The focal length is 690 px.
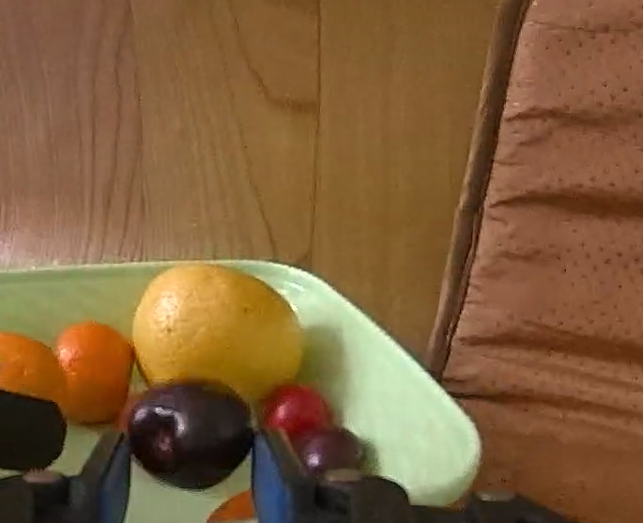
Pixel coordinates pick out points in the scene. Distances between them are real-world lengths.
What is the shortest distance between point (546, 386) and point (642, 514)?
8.3 cm

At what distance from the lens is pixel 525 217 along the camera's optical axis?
0.295 meters

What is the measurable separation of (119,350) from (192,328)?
0.109 feet

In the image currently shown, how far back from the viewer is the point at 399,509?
9.0 cm

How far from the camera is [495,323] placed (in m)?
0.307

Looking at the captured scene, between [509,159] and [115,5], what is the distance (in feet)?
0.628

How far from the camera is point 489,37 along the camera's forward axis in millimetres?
282

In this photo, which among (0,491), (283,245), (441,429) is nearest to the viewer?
(0,491)

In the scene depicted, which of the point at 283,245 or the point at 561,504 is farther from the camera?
the point at 283,245

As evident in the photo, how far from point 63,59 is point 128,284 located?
12.5 centimetres

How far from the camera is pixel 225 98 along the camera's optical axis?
0.319m

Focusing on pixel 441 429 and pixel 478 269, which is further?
pixel 478 269

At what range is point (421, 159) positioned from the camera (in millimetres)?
311

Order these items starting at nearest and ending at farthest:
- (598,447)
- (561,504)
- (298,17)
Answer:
(561,504)
(598,447)
(298,17)

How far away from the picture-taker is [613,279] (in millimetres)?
289

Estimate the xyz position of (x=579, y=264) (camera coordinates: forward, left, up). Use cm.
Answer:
(29.2, -11.4, -0.1)

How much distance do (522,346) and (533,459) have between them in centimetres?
6.5

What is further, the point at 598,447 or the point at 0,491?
the point at 598,447

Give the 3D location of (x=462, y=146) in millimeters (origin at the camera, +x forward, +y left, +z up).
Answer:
(305, -63, 50)

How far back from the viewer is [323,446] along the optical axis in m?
0.230

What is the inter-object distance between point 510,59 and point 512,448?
0.156m

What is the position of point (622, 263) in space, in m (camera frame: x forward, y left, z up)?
(0.287, -0.133, 0.000)

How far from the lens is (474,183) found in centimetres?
30.2
